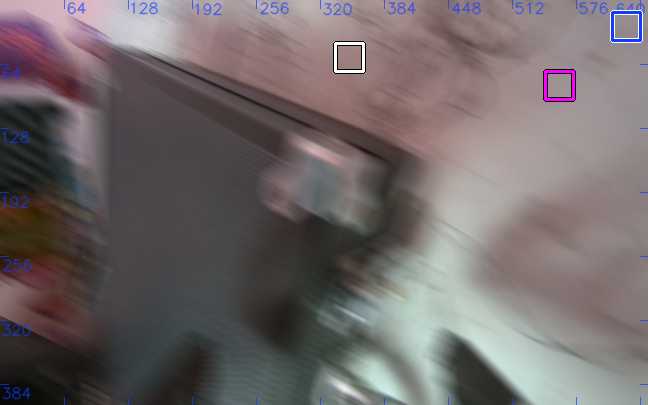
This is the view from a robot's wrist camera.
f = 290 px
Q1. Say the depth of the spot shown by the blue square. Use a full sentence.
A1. The spot shown by the blue square sits 7.8 centimeters from the camera.

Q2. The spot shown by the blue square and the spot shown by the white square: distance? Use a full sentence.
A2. In the real scene, the spot shown by the blue square and the spot shown by the white square are separated by 9.5 centimeters, point to point.

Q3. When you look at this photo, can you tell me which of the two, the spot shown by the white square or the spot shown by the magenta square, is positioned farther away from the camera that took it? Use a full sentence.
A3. Between the spot shown by the white square and the spot shown by the magenta square, the one lying at greater depth is the spot shown by the white square.

